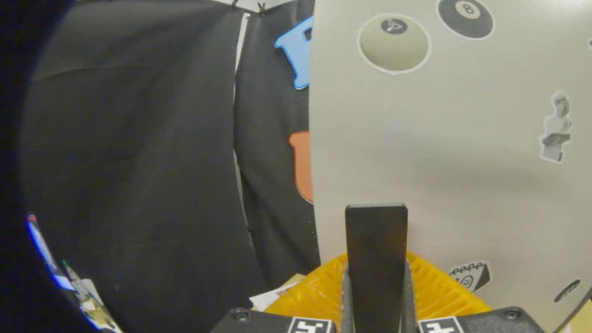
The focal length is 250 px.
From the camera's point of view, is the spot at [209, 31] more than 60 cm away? Yes
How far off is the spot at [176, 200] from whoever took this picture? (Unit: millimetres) 970 mm
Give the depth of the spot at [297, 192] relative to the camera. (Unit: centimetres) 97 cm
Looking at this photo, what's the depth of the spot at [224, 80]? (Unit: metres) 1.05 m
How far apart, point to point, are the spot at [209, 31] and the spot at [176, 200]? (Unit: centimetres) 87 cm
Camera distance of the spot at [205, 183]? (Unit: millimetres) 1043 mm
